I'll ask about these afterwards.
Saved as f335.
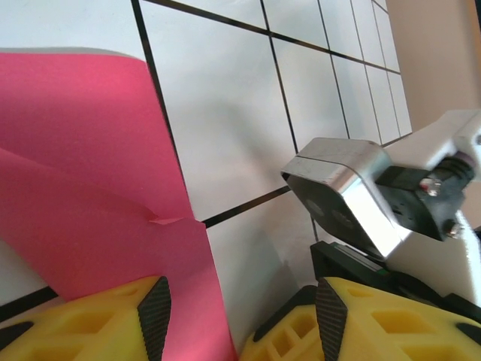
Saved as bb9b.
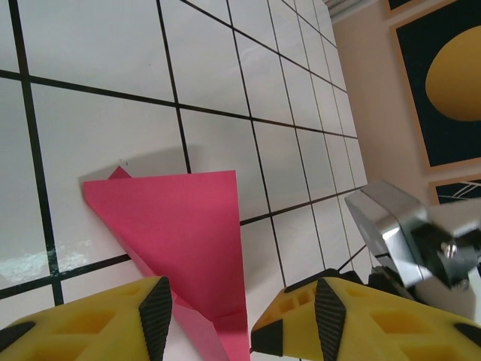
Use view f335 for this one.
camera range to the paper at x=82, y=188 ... 0.09 meters
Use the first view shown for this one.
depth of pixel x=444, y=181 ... 0.09 meters
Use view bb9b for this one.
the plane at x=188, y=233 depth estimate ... 0.20 meters
